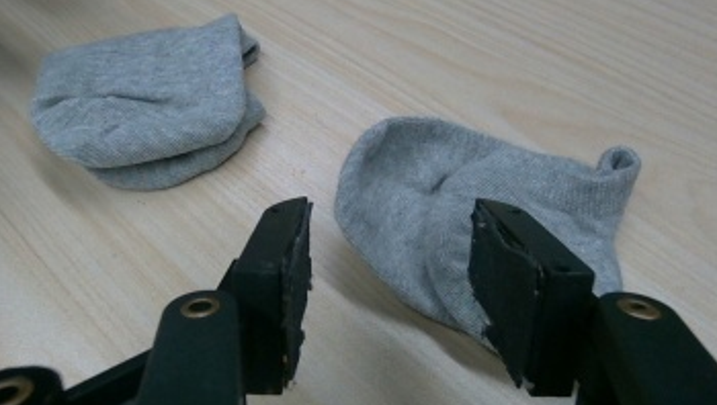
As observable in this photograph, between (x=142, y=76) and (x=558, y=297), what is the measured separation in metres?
0.17

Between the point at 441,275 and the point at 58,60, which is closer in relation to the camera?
the point at 441,275

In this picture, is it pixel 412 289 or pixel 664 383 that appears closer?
pixel 664 383

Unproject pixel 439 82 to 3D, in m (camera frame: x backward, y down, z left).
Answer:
(-0.198, -0.053, -0.036)

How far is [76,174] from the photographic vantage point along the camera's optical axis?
165mm

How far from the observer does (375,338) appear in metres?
0.14

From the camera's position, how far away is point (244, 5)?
0.737ft

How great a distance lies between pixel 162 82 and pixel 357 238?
101 millimetres

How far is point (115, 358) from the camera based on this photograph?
13.0 cm

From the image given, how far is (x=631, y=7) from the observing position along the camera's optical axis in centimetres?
23.4

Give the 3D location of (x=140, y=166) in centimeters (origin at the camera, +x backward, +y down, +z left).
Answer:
(-16.1, -1.3, 8.0)

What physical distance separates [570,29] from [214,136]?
0.591ft

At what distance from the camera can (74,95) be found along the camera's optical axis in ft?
0.54

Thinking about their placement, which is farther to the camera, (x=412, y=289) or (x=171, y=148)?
(x=171, y=148)

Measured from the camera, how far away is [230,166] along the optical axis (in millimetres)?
169

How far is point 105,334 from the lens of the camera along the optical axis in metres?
0.13

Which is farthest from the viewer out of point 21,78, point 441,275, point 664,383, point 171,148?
point 21,78

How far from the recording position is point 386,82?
19.7 centimetres

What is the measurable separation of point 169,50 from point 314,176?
3.15 inches

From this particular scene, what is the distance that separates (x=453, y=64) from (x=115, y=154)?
0.477ft

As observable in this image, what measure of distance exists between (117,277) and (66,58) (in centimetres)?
9.4

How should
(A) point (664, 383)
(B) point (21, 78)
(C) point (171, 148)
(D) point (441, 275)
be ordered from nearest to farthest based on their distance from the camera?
1. (A) point (664, 383)
2. (D) point (441, 275)
3. (C) point (171, 148)
4. (B) point (21, 78)

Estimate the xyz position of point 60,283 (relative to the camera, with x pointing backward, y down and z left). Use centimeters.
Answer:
(-14.2, 2.6, 9.7)
